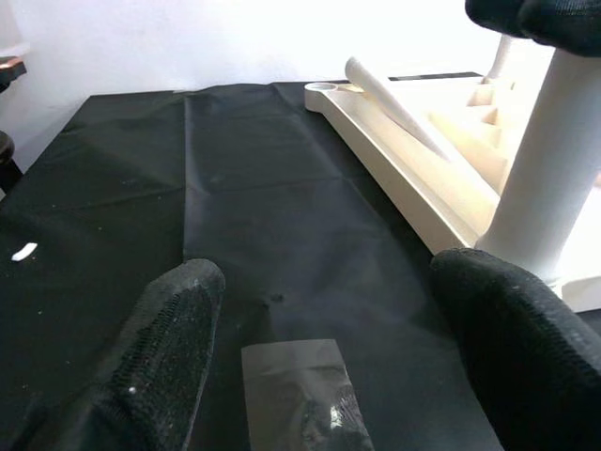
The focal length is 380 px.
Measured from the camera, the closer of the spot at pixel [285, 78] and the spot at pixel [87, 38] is the spot at pixel [87, 38].
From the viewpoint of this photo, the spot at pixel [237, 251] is 298 millimeters away.
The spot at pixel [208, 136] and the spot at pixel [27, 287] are 288 millimeters apart.
